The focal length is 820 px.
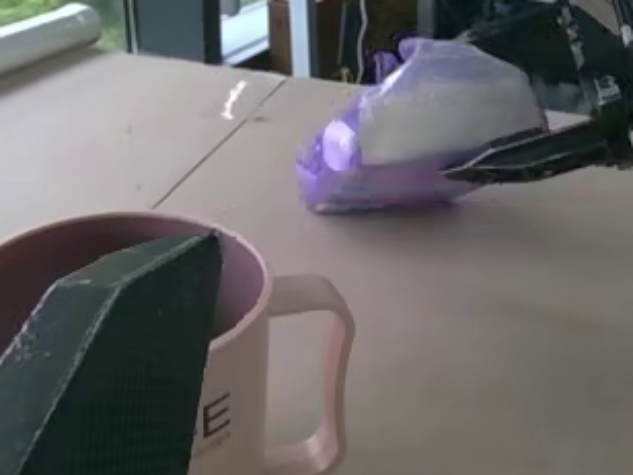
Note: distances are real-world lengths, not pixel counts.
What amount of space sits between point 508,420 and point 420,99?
0.15 m

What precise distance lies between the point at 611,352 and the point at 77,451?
33.7cm

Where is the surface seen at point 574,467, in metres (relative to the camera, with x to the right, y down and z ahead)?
(0.099, 0.089, 0.305)

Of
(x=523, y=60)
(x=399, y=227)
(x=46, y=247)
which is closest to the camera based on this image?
(x=46, y=247)

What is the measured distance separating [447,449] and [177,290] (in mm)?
247

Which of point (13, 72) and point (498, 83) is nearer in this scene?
point (498, 83)

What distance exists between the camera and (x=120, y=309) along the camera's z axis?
3.03 inches

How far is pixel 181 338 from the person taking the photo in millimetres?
89

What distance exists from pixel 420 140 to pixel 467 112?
28 mm

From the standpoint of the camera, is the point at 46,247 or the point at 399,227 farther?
the point at 399,227

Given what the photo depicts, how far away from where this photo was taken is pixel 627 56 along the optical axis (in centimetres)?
31.3

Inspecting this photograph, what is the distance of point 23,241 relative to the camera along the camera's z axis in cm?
26.2

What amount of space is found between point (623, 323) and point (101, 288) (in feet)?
1.15

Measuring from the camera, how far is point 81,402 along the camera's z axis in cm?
6.9

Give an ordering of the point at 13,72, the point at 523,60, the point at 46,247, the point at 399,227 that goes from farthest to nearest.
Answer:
the point at 13,72, the point at 399,227, the point at 523,60, the point at 46,247

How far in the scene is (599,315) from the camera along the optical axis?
0.39 meters

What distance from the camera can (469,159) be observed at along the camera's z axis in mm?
377

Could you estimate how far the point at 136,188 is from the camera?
1.679 ft

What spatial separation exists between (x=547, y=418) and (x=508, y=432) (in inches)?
0.78

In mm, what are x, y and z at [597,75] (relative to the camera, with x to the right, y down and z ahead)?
(119, -69, 330)

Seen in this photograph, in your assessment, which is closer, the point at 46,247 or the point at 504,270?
the point at 46,247

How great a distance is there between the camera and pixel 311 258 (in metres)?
0.44

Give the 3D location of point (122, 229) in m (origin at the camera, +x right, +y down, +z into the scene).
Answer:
(-0.061, -0.003, 0.272)
